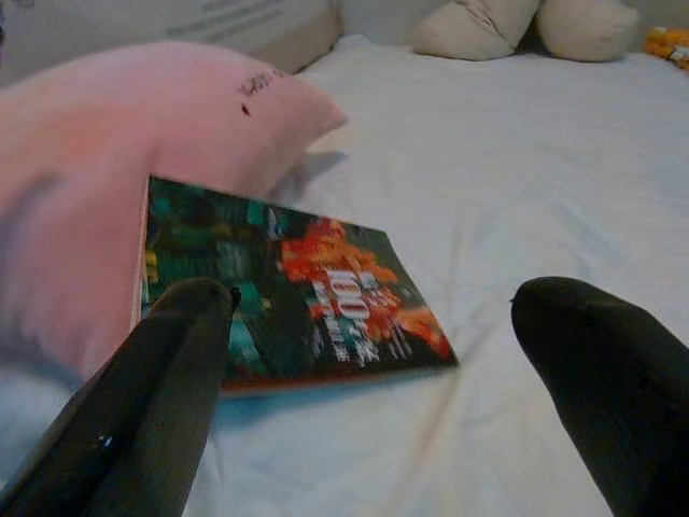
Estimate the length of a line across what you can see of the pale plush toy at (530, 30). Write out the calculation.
Real span ≈ 46.3 cm
Edge pixels: (415, 30), (635, 30)
Span in the image = 635 − 415 = 220 px
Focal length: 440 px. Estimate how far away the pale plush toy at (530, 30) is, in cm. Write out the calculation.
Depth = focal length × real span / span in the image = 440 × 46.3 / 220 = 92.6 cm
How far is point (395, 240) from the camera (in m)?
0.412
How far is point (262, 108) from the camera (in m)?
0.383
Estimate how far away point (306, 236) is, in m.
0.333
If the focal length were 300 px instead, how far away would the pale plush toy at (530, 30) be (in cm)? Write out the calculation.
Depth = focal length × real span / span in the image = 300 × 46.3 / 220 = 63.1 cm
